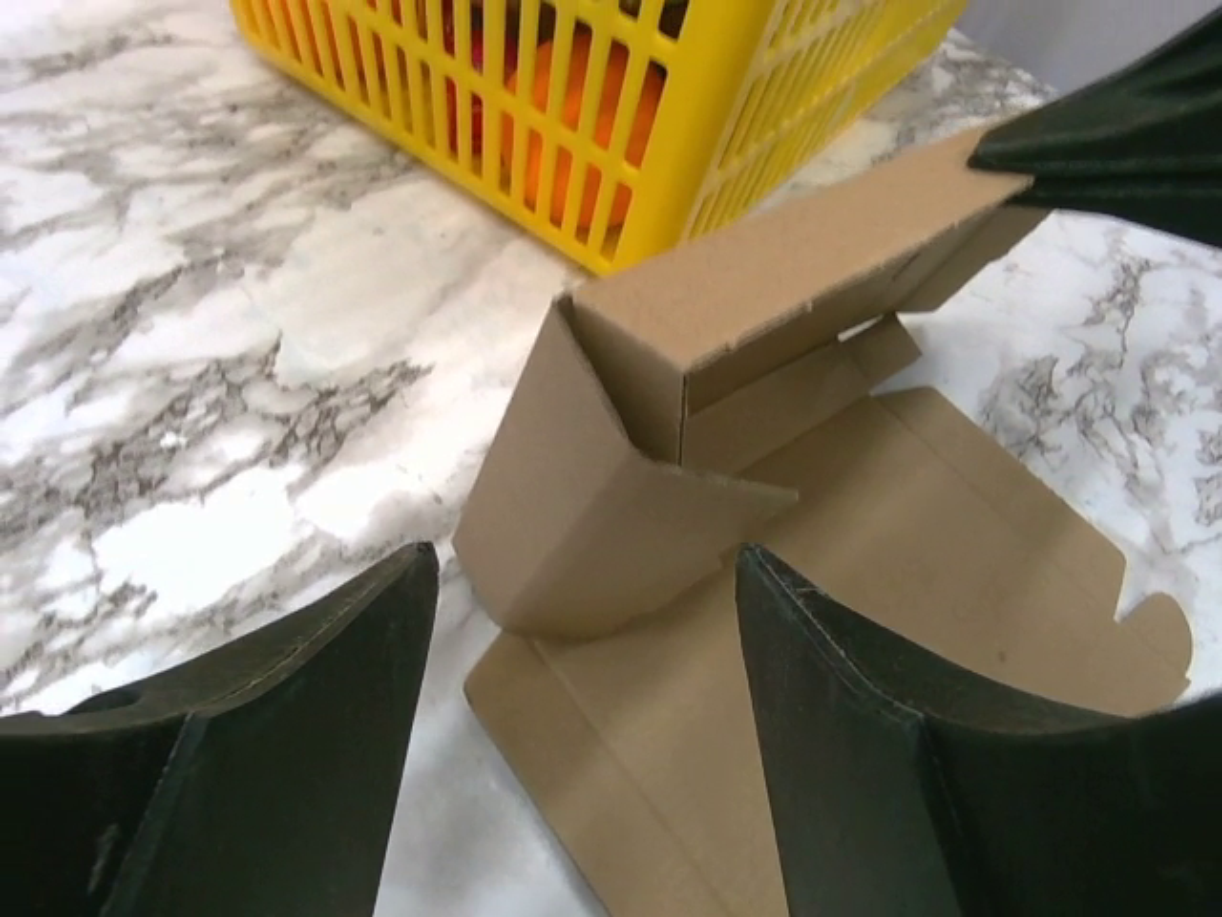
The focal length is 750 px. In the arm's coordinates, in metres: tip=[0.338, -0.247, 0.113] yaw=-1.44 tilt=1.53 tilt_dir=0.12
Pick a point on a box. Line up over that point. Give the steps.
Box: at (625, 516)
Where the gripper would land: (537, 719)
Offset right in the picture: about 0.009 m
Offset up in the picture: about 0.011 m
Picture right, in the arm's axes = (cos(yaw), sin(yaw)) = (cos(-1.44), sin(-1.44)) = (0.130, -0.991)
Picture up, in the arm's axes = (-sin(yaw), cos(yaw)) = (0.991, 0.130)
Move = offset right * picture right + offset up * picture up = 0.009 * (0.130, -0.991) + 0.011 * (0.991, 0.130) = (0.012, -0.007) m
Goal = tip + move = (0.338, -0.247) + (0.012, -0.007) = (0.350, -0.254) m
Length of the move = sqrt(0.012^2 + (-0.007)^2) = 0.014 m
Lined up before moving (within 0.02 m)? 0.014 < 0.02, so yes
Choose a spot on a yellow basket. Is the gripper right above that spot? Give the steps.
Yellow basket: at (684, 106)
Where the gripper would land: (537, 719)
Offset right in the picture: about 0.026 m
Offset up in the picture: about 0.163 m
Picture right, in the arm's axes = (cos(yaw), sin(yaw)) = (cos(-1.44), sin(-1.44)) = (0.130, -0.991)
Picture up, in the arm's axes = (-sin(yaw), cos(yaw)) = (0.991, 0.130)
Move = offset right * picture right + offset up * picture up = 0.026 * (0.130, -0.991) + 0.163 * (0.991, 0.130) = (0.165, -0.005) m
Goal = tip + move = (0.338, -0.247) + (0.165, -0.005) = (0.503, -0.252) m
Length of the move = sqrt(0.165^2 + (-0.005)^2) = 0.165 m
Lined up (within 0.02 m)? 0.165 >= 0.02, so no
